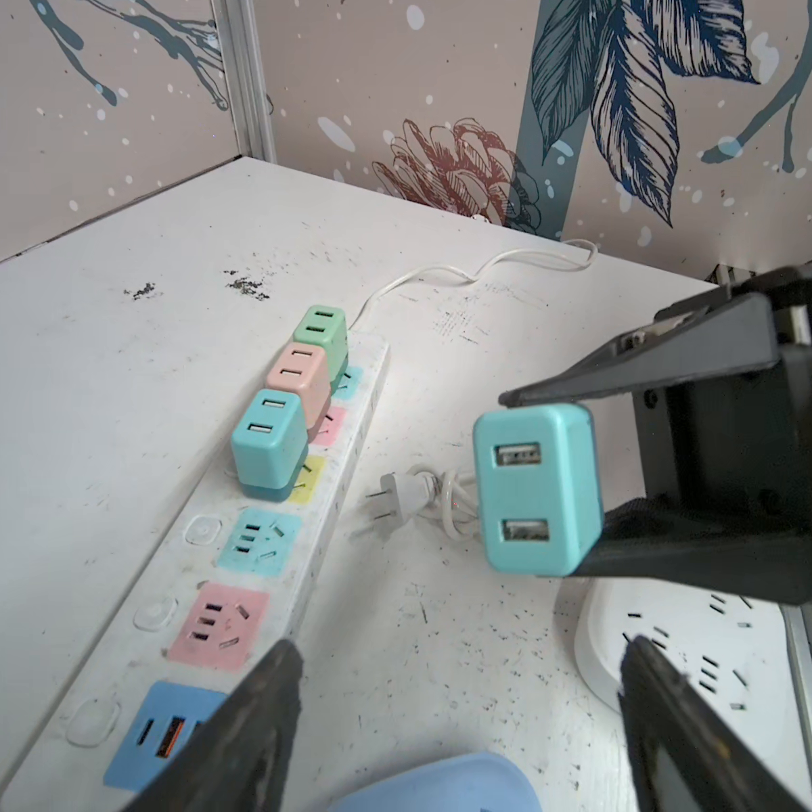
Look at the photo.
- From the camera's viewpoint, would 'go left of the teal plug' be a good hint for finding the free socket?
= yes
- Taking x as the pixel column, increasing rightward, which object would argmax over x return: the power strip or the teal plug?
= the teal plug
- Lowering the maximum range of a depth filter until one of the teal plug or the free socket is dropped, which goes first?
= the free socket
